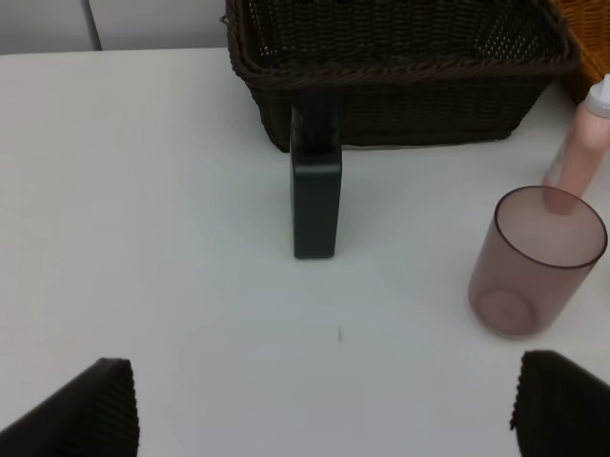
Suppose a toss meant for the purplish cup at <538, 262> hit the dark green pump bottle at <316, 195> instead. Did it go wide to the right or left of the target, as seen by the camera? left
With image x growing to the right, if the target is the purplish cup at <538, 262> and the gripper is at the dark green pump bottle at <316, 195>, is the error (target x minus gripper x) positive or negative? positive
